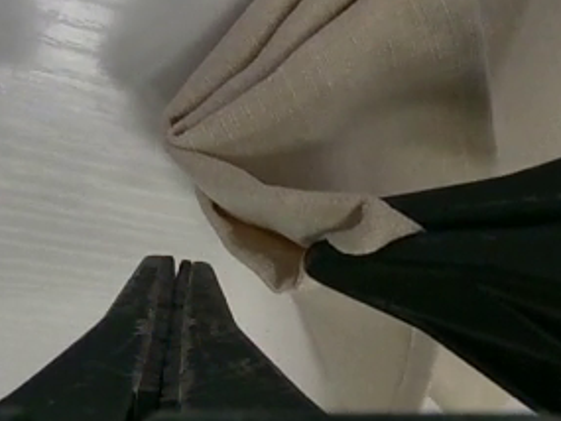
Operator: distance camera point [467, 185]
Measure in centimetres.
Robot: I'd say 15.8 cm.
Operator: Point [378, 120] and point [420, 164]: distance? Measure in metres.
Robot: Around 0.025 m, point to point.
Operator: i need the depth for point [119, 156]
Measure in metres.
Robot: About 0.194 m from the camera.
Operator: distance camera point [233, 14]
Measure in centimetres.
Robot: Approximately 18.6 cm.
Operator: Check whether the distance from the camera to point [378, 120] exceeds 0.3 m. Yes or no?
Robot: No
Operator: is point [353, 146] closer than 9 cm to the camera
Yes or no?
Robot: No
